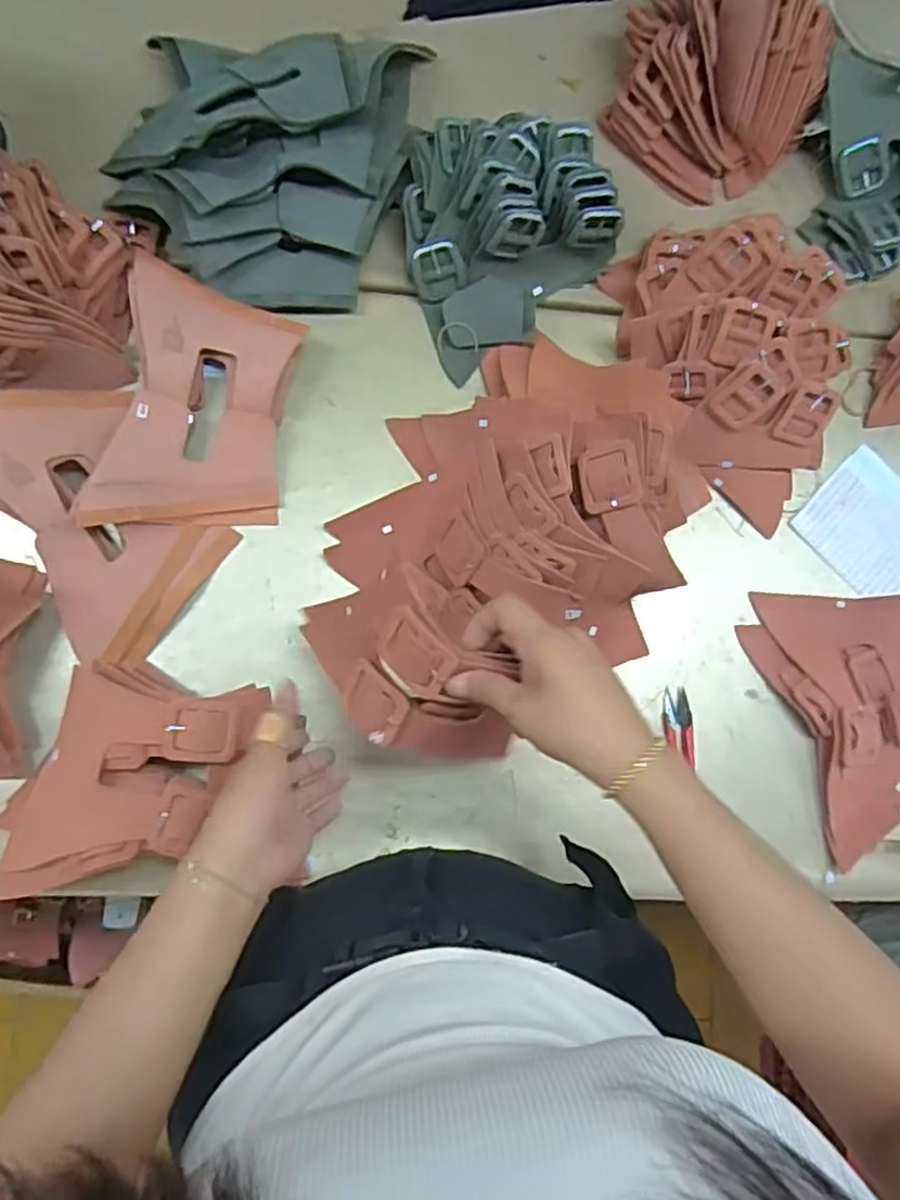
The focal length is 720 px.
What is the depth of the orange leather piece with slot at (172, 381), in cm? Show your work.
Edges: (154, 256), (85, 527)
Physical size: about 22.9 cm
Apparent size = sqrt((154 - 85)^2 + (527 - 256)^2) = 280 px
Distance from the camera = focal length * physical size / apparent size = 720 * 22.9 / 280 = 58.9 cm
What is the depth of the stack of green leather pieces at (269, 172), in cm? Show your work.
Edges: (101, 168), (402, 168)
Physical size: about 25.8 cm
Apparent size = 402 - 101 = 301 px
Distance from the camera = focal length * physical size / apparent size = 720 * 25.8 / 301 = 61.7 cm
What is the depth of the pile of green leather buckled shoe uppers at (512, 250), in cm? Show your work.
Edges: (458, 120), (458, 387)
Physical size: about 23.1 cm
Apparent size = 387 - 120 = 267 px
Distance from the camera = focal length * physical size / apparent size = 720 * 23.1 / 267 = 62.3 cm
